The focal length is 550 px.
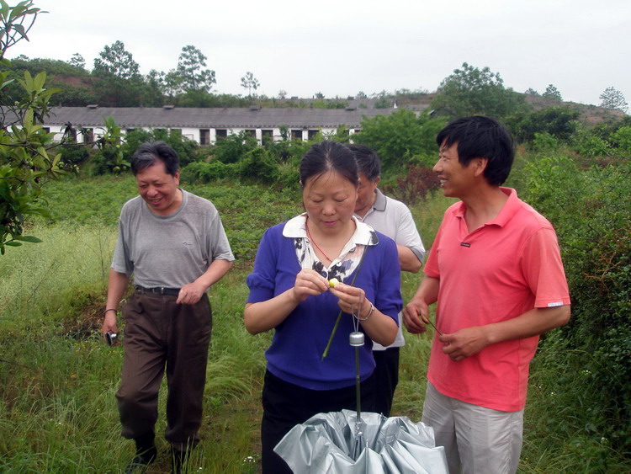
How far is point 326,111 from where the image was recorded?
49.4 m

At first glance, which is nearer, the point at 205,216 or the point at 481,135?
the point at 481,135

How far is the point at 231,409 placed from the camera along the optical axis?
13.5ft

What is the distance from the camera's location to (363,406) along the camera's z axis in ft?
7.20

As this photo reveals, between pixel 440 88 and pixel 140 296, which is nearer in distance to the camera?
pixel 140 296

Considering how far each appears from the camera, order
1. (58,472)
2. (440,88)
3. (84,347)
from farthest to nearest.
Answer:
(440,88) → (84,347) → (58,472)

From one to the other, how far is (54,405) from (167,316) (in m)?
0.98

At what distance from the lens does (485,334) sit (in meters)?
2.07

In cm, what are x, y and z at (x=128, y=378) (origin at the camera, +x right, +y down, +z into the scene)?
(-102, 77, 298)

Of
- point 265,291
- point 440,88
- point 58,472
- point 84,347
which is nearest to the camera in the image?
point 265,291

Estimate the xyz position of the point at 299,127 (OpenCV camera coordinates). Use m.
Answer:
(-1.33, -9.35, 46.91)

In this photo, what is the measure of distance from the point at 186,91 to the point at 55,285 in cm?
6753

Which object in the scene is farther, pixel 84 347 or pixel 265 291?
pixel 84 347

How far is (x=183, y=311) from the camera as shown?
312 cm

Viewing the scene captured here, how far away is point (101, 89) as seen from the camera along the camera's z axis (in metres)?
60.6

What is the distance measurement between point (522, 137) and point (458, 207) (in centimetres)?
2317

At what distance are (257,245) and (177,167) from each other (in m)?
6.68

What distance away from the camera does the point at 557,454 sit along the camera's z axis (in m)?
3.08

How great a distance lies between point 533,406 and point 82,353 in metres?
3.34

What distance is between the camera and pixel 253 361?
4688mm

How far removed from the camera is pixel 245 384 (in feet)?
14.5

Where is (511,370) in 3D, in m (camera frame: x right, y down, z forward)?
(0.77, 0.52, 2.15)

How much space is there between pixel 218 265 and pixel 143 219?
1.68ft
